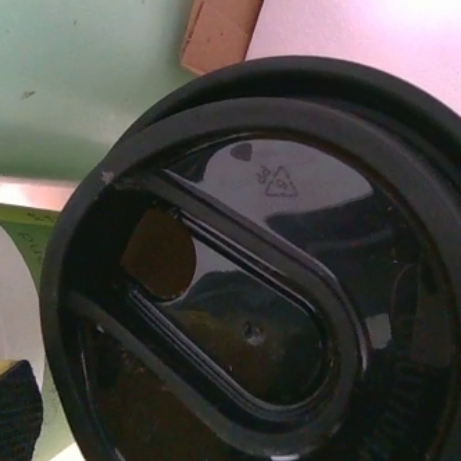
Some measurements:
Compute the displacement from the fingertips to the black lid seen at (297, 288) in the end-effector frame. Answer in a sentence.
Along the gripper's own axes, the black lid seen at (297, 288) is offset from the fingertips by 1 millimetre left, 25 millimetres up and 5 millimetres back.
